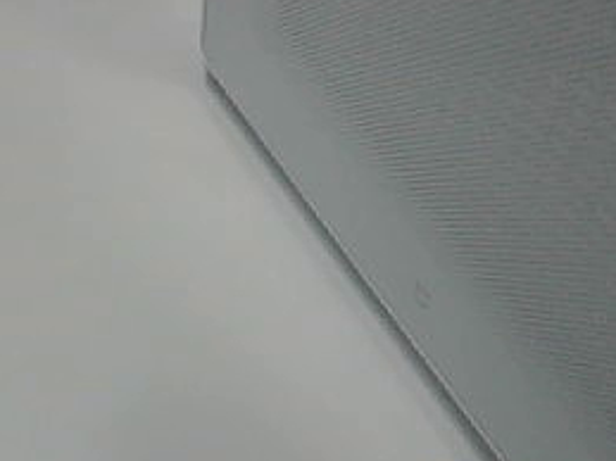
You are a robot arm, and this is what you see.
Question: Between the spot at pixel (x=248, y=433) and the spot at pixel (x=117, y=438), what's the distance? Use meters. No need to be exact. Tell me briefly.
Answer: Looks like 0.05 m.

Question: Would you say the spot at pixel (x=248, y=433) is behind the spot at pixel (x=602, y=276), depth-wise, from the camera's view? True or false?
Answer: true

Question: I want to know how far the spot at pixel (x=450, y=250) is from the camera. Use meters. No need to be exact. Tell me briefly.
Answer: Estimated at 0.40 m.

Question: Let me know the depth of the spot at pixel (x=117, y=438). Use meters. No need to be exact. Tell me briefly.
Answer: 0.41 m from the camera.

Question: From where this photo was taken, how far away is the spot at pixel (x=53, y=172)? Use meters. No need to be exact. Tell me briefly.
Answer: Its depth is about 0.50 m.

